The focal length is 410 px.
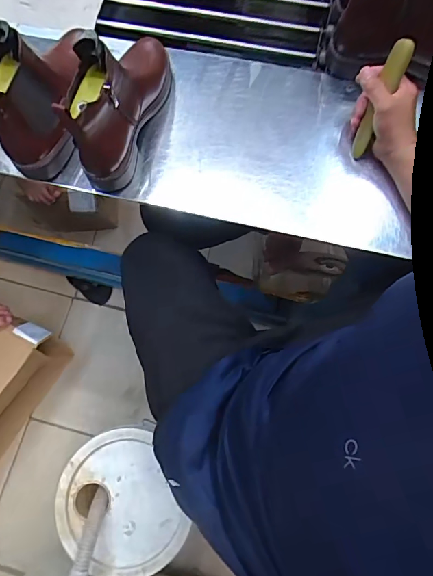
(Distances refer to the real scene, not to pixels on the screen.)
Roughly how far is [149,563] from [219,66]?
3.181 feet

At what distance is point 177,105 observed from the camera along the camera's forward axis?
2.251ft

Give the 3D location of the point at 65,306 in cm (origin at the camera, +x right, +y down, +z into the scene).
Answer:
(-51.1, 6.1, 138.9)

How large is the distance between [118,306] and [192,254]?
0.76 metres

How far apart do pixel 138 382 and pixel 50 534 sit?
0.53m

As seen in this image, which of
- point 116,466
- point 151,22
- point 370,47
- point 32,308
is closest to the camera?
point 370,47

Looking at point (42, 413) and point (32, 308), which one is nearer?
point (42, 413)

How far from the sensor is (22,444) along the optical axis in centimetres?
126.5

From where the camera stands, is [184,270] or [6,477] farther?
[6,477]

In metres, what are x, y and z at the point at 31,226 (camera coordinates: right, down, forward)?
(-0.609, -0.204, 1.349)

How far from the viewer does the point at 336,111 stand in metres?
0.68

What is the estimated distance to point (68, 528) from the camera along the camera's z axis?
86.9 cm

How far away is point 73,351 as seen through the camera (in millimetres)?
1288

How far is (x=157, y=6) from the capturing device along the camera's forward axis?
82.5cm

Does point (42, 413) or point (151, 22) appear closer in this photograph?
point (151, 22)

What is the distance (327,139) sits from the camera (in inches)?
26.05

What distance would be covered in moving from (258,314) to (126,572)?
25.04 inches

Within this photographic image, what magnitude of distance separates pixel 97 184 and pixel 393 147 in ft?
1.42

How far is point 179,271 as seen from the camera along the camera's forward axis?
2.187ft

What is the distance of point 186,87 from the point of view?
27.62 inches

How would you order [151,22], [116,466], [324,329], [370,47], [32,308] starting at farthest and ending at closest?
[32,308] → [116,466] → [151,22] → [370,47] → [324,329]

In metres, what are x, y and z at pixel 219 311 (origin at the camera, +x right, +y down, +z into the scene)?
(0.005, 0.036, 0.632)

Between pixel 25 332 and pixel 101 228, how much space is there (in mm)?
598
